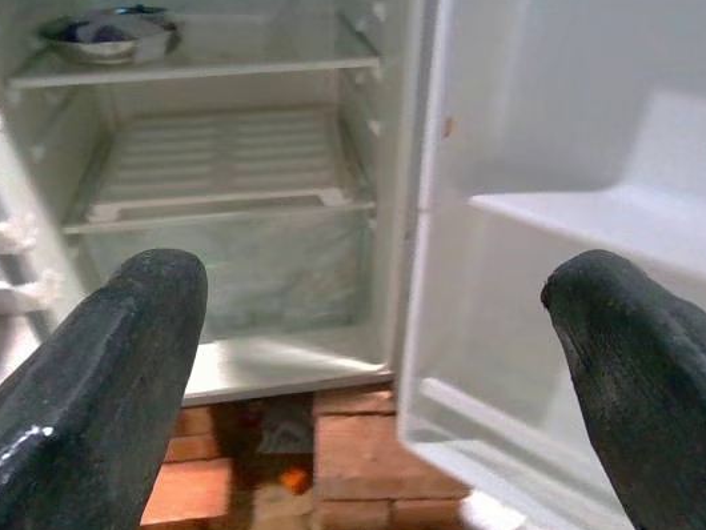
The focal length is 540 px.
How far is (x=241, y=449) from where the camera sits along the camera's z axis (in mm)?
898

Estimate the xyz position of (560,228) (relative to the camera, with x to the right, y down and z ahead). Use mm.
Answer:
(147, -26, 390)

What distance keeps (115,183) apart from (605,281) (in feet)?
2.264

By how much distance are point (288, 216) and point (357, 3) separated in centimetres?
27.5

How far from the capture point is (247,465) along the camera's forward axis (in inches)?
35.09

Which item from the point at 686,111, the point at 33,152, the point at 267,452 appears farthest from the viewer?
the point at 267,452

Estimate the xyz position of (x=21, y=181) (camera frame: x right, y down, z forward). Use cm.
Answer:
(-34.3, -8.6, 54.0)

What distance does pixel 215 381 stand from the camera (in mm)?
750

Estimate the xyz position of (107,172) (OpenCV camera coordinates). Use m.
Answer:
(-0.327, -0.122, 0.697)

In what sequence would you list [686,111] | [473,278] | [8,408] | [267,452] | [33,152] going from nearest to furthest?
1. [8,408]
2. [686,111]
3. [473,278]
4. [33,152]
5. [267,452]

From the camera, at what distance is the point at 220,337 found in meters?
0.801

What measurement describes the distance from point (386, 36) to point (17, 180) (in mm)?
403

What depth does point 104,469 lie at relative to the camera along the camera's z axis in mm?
64

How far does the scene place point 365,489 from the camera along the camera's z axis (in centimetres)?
73.1

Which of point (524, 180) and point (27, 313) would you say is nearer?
point (524, 180)

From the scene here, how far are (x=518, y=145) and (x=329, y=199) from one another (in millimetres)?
310

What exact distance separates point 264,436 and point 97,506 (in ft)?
3.009

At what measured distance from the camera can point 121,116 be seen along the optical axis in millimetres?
820

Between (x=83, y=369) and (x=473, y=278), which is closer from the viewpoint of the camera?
(x=83, y=369)

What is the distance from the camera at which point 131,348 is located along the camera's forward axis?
6.8 cm

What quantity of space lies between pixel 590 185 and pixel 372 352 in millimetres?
455

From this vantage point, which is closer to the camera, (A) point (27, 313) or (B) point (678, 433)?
(B) point (678, 433)

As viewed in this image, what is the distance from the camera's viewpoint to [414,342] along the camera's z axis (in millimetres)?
516
